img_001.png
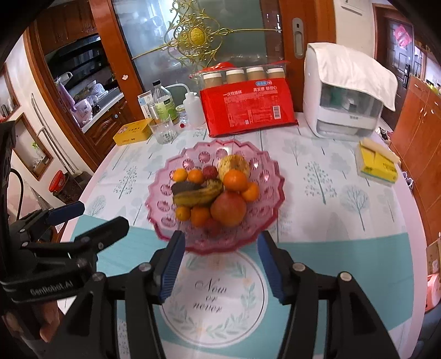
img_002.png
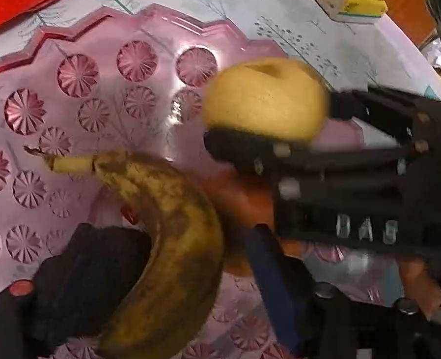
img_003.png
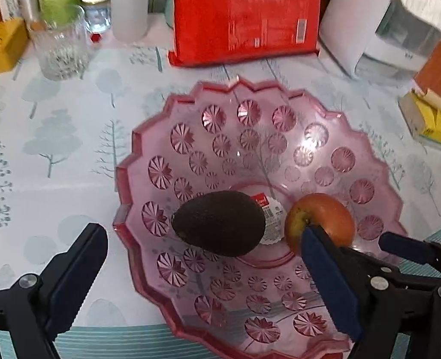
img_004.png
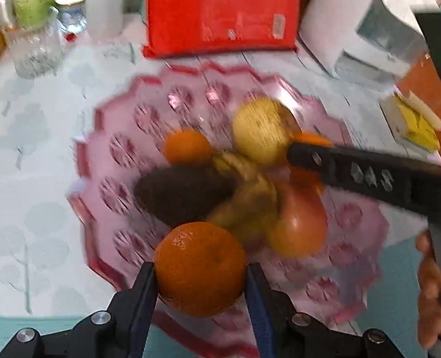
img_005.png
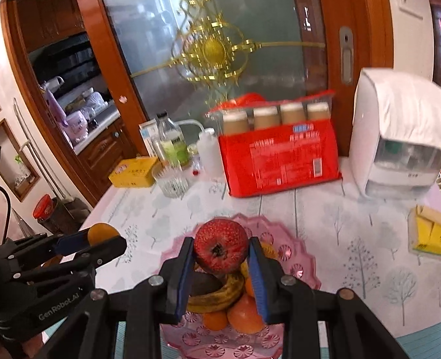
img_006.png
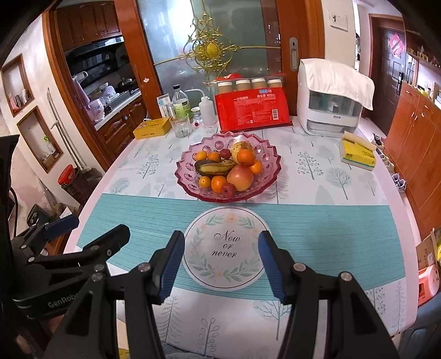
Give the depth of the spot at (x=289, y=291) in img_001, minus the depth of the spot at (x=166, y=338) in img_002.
-0.043 m

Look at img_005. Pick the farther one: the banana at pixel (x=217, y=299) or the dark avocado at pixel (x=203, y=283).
the dark avocado

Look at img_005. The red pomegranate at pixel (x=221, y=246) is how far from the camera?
0.102 m

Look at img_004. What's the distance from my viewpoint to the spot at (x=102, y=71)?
0.313 m

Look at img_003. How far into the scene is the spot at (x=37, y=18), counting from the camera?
0.309 m

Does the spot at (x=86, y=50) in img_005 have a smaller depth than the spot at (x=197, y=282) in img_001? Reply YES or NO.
NO

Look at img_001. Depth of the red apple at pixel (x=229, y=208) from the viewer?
0.295 m

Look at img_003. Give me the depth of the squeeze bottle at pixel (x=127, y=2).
0.319 m

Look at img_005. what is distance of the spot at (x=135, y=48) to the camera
0.497 m

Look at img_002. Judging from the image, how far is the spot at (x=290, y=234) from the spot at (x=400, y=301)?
0.046 m

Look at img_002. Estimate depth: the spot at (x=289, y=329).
0.073 m

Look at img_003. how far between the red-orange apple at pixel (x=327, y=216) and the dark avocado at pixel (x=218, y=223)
0.095 m

